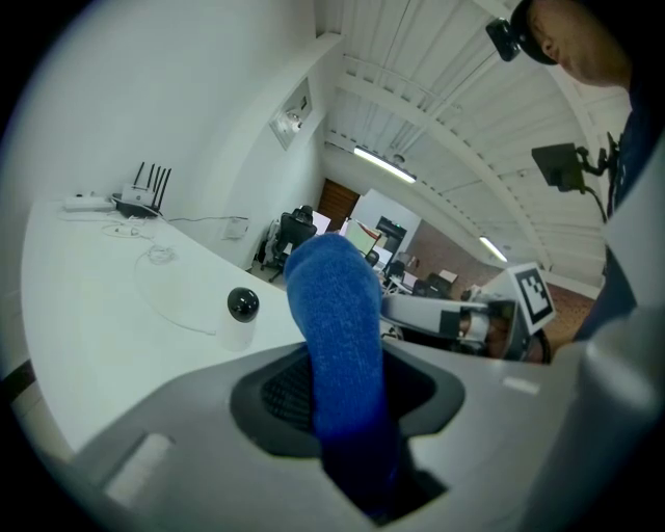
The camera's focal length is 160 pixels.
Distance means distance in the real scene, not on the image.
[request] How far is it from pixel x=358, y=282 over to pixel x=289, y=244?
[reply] around 209cm
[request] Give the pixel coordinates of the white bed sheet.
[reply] I can't find the white bed sheet in this picture.
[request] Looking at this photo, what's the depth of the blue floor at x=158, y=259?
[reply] I can't see the blue floor here.
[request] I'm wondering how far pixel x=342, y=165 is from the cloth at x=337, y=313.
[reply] around 392cm
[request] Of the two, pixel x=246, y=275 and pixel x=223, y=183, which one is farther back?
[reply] pixel x=223, y=183
